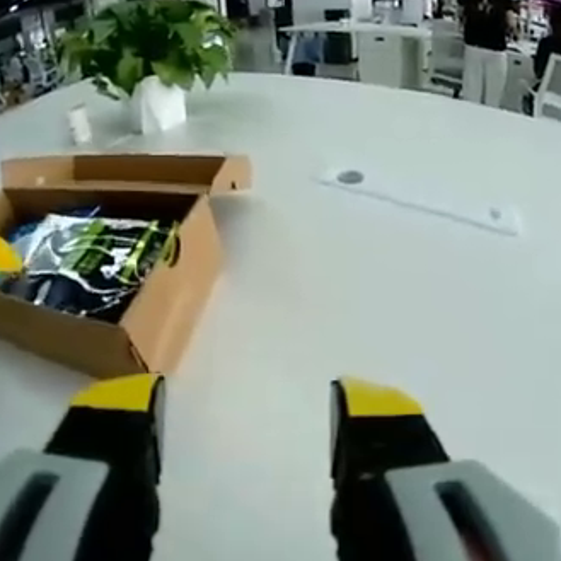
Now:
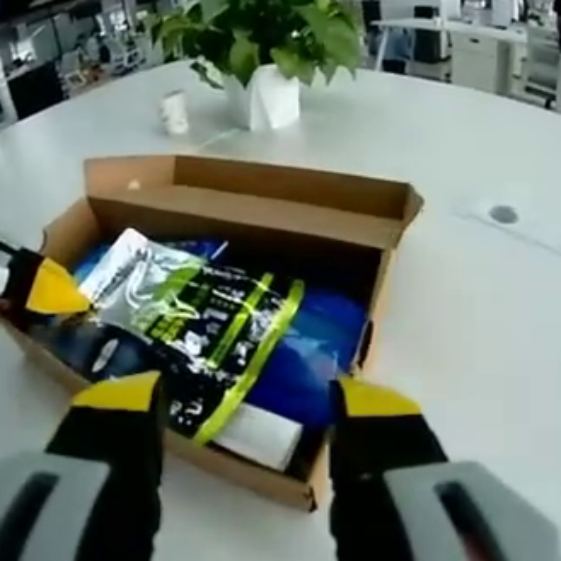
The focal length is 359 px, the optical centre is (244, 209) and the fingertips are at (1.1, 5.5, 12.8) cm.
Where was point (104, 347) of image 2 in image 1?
[40, 288]
